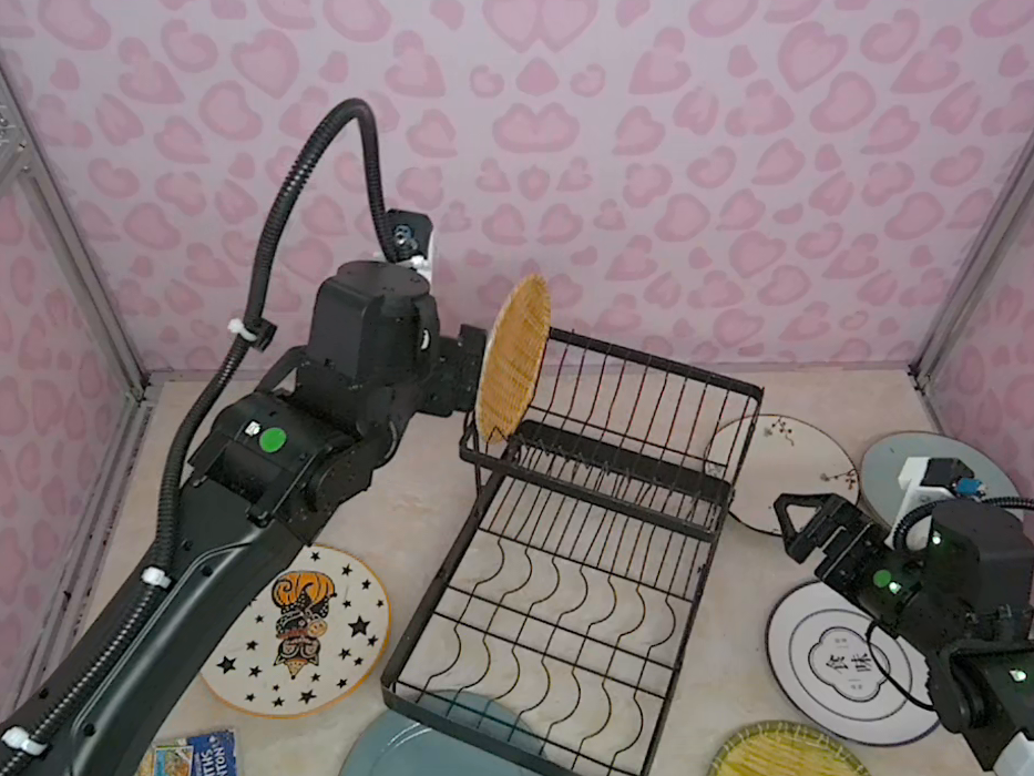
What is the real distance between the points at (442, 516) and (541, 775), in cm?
35.7
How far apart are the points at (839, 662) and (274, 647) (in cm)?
64.0
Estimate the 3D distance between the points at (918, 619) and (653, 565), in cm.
38.8
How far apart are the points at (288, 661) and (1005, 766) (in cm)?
68.7
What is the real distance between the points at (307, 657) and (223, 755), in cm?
13.6
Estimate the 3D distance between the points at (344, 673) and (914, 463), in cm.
61.1
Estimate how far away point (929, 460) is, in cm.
70.7
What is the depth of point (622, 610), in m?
0.97
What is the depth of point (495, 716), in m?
0.88
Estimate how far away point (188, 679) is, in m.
0.46
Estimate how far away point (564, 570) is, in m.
0.99
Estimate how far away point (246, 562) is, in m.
0.45
